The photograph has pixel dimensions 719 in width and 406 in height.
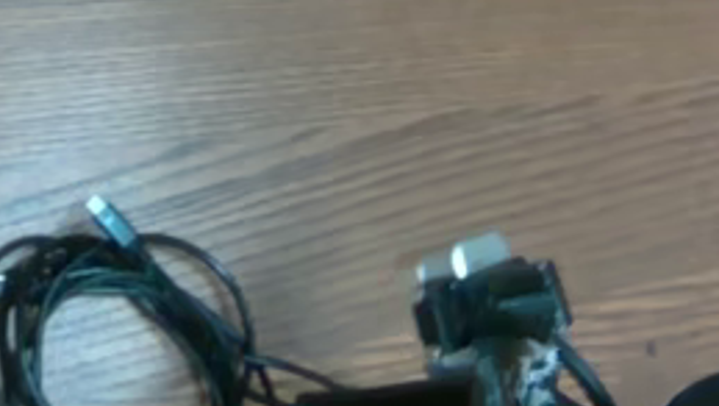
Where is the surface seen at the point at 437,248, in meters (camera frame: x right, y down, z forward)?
(0.040, 0.025, 0.538)

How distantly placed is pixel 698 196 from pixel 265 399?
0.32m

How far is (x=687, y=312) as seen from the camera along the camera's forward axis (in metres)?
0.61

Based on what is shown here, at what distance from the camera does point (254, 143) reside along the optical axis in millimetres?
497

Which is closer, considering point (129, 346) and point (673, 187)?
point (129, 346)

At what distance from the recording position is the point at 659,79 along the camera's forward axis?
2.093ft

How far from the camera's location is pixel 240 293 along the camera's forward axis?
0.48 m

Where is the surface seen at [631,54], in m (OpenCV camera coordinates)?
(0.171, -0.099, 0.632)

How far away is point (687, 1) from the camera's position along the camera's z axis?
0.66 m

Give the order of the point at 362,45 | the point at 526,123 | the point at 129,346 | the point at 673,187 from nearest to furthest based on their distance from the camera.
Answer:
the point at 129,346
the point at 362,45
the point at 526,123
the point at 673,187

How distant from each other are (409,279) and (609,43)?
0.725ft

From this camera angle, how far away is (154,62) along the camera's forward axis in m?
0.48

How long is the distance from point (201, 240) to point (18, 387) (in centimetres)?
11.9

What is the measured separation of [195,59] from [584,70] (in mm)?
259

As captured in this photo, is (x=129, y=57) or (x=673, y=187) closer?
(x=129, y=57)

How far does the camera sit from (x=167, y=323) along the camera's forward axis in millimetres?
456

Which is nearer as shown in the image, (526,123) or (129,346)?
(129,346)

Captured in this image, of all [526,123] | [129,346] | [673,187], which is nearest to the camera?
[129,346]

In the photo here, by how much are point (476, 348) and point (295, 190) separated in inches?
9.01

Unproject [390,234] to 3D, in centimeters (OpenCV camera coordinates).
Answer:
(1.4, 1.7, 52.6)

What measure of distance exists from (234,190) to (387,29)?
5.63 inches

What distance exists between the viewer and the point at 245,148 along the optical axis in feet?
1.62

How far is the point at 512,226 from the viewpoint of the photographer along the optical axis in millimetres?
565
